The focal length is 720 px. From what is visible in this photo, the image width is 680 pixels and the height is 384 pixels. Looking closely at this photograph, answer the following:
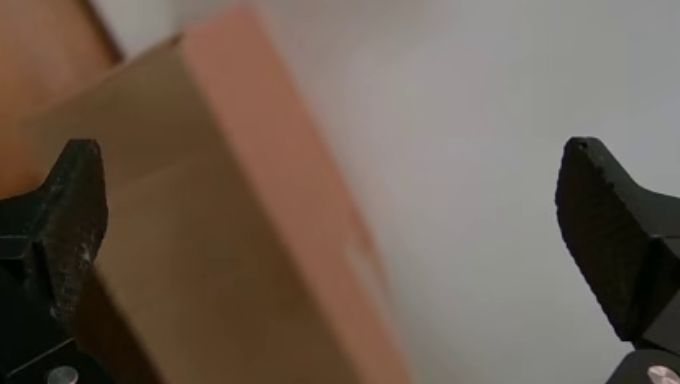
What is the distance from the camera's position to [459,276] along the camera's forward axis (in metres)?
0.471

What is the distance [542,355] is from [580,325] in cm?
3.2

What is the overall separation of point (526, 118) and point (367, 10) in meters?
0.113

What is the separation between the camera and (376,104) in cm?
42.2

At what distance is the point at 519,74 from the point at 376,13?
0.292 ft

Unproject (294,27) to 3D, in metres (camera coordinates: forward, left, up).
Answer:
(0.405, 0.027, 0.095)

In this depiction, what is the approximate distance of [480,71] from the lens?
41.4 centimetres

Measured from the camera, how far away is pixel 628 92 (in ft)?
1.380

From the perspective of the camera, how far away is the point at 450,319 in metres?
0.486

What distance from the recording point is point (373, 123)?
0.427m

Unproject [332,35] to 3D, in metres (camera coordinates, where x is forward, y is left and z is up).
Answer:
(0.407, 0.005, 0.090)

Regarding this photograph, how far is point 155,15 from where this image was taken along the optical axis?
406 millimetres

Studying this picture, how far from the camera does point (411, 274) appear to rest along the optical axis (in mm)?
470

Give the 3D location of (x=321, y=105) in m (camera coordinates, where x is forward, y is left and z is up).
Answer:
(0.423, 0.012, 0.051)

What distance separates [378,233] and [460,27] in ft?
0.452

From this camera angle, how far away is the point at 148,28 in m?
0.410
